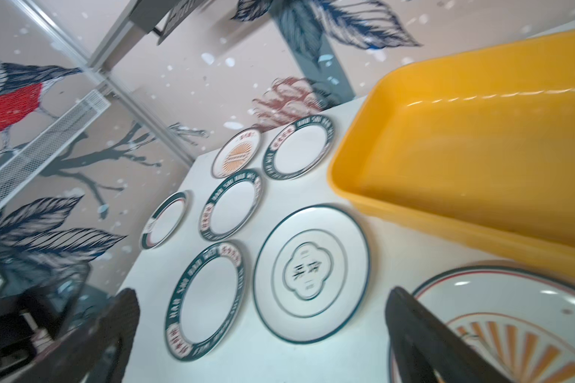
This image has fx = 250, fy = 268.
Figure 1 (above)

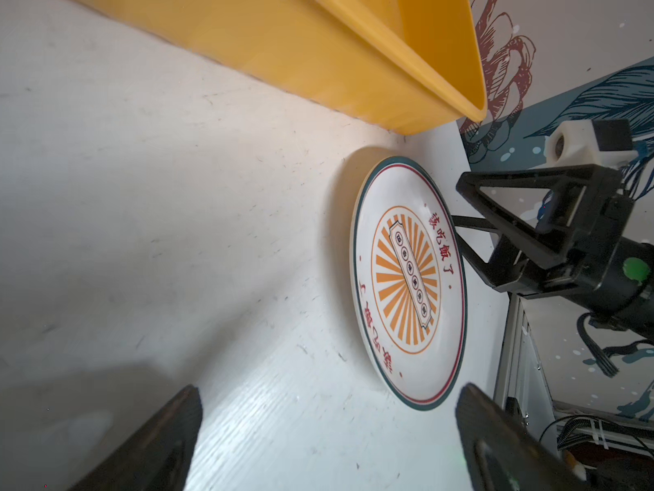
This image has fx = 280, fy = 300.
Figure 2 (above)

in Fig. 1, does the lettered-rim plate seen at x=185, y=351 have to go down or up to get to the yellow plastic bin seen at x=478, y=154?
Up.
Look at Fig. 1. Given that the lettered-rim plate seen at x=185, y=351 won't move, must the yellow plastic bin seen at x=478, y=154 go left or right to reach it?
Left.
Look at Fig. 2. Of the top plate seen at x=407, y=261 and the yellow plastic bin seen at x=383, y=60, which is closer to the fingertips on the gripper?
The yellow plastic bin.
